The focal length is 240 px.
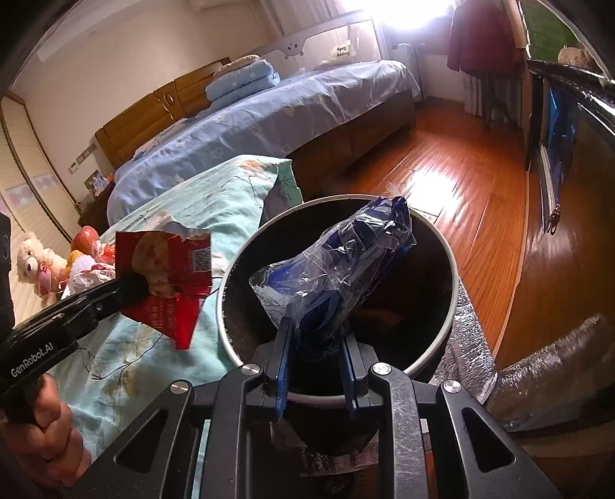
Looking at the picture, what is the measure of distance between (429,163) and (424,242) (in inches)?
43.33

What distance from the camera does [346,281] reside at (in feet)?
0.342

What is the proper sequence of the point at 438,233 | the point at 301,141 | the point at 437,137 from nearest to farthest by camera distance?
the point at 438,233, the point at 301,141, the point at 437,137

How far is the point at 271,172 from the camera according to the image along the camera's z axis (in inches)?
15.91

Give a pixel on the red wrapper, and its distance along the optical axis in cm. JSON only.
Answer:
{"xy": [169, 276], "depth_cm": 13.1}

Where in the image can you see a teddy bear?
(35, 261)

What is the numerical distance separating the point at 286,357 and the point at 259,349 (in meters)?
0.012

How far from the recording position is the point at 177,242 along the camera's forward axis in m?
0.128

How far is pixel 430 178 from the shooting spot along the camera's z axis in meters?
0.962

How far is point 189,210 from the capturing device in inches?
11.94

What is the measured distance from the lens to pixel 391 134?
1.323 metres

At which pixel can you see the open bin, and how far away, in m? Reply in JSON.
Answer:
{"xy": [450, 307], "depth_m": 0.135}

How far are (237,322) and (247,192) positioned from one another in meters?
0.201

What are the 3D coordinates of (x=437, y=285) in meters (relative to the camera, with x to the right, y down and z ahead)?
(0.104, 0.018, 0.177)

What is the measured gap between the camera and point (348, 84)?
83.4 centimetres

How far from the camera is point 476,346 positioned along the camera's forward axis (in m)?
0.310

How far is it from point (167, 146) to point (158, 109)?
6.686 ft

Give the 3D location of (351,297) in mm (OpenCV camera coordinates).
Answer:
(18, 15, 105)

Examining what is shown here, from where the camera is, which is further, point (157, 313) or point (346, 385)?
point (157, 313)

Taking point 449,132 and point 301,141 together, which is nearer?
point 301,141
